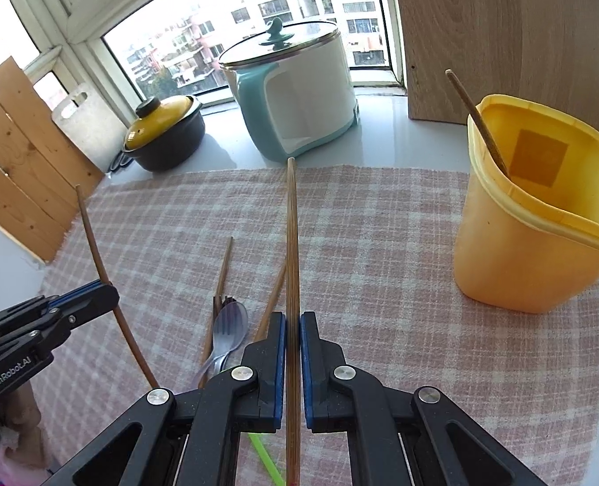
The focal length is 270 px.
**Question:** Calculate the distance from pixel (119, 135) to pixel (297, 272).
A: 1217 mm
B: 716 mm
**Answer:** B

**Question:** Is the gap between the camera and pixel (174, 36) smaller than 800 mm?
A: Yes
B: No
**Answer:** A

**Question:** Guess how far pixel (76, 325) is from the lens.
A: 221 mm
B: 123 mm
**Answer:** B

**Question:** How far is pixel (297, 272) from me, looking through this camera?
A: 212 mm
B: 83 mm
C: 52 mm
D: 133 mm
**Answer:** D

